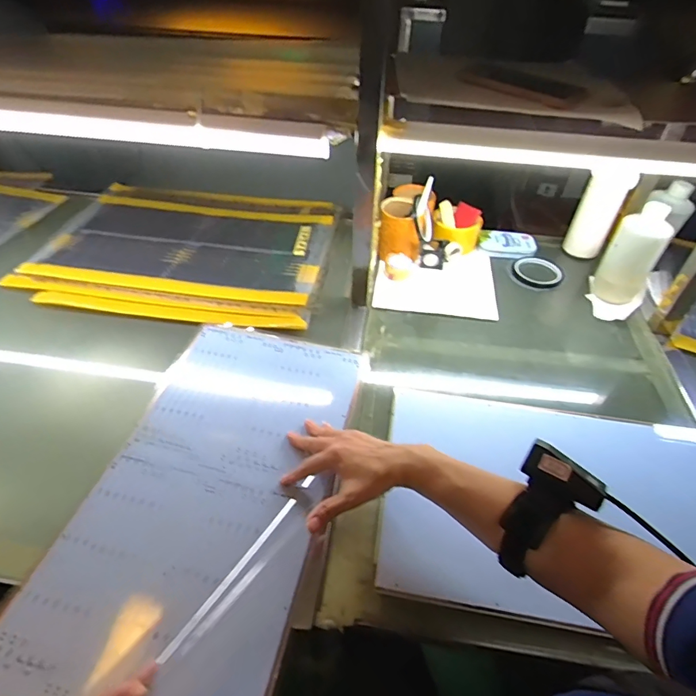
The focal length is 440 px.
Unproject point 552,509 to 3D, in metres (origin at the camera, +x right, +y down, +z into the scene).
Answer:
(0.182, 0.144, 0.387)

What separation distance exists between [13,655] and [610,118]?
88.2 centimetres

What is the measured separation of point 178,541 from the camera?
469mm

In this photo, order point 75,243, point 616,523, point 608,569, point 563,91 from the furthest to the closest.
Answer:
point 75,243
point 563,91
point 616,523
point 608,569

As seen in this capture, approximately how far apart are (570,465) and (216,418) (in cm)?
42.3

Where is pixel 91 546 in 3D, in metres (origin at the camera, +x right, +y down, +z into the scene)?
(-0.272, 0.211, 0.463)

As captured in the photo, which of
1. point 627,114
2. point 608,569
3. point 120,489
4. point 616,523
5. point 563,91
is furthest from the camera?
point 563,91

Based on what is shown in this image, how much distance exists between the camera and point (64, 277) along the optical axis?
78.3 centimetres

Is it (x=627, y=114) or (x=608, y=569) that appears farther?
(x=627, y=114)

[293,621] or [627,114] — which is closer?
[293,621]

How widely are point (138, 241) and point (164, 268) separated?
0.430 ft

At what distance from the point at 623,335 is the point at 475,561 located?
1.636ft

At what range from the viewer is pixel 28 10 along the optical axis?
1.37 metres

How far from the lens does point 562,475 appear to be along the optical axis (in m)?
0.39

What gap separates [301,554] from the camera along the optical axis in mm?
458

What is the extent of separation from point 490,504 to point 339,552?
175mm

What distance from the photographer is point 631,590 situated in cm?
33.2

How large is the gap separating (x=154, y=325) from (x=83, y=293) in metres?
0.15

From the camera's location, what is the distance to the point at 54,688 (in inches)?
14.95

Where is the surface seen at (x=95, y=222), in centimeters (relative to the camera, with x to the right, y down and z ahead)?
(-54.7, -27.2, 94.3)

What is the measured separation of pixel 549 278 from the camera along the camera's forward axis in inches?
33.85

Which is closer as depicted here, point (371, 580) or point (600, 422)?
point (371, 580)

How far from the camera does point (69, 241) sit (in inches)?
35.06
